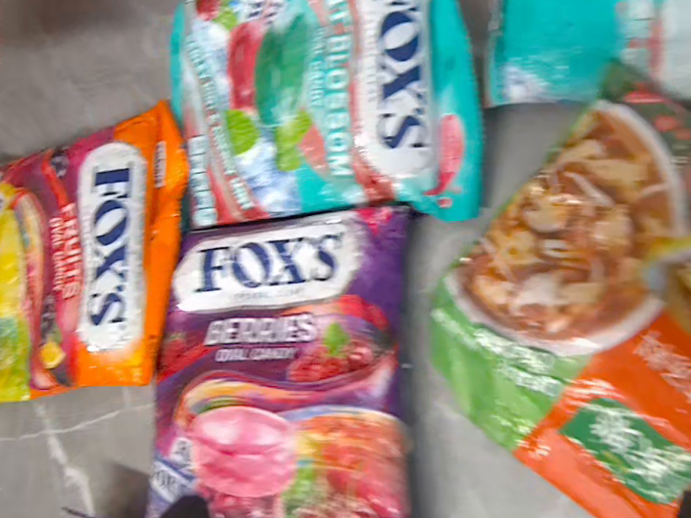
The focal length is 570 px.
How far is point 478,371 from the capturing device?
228 mm

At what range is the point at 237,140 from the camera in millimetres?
276

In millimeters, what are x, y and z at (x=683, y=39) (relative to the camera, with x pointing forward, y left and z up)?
(198, -133, 81)

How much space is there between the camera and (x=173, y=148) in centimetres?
30.4

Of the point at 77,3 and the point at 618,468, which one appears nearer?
the point at 618,468

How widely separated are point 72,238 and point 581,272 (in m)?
0.249

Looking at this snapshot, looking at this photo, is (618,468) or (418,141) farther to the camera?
(418,141)

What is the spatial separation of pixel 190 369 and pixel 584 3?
0.733 feet

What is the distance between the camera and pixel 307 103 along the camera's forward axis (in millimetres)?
256

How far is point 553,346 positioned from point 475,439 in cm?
5.2

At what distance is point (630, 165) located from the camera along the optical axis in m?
0.206

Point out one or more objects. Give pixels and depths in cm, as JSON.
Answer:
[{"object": "snacks", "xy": [282, 392], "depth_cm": 24.4}]

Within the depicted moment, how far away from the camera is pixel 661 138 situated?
0.656 ft

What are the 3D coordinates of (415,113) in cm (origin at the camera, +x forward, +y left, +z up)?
(24.1, -3.1, 6.0)

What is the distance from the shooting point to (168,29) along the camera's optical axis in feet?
1.153

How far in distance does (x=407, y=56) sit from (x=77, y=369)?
20.9 centimetres

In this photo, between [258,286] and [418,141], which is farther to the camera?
[258,286]

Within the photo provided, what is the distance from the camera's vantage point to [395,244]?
24.3 centimetres
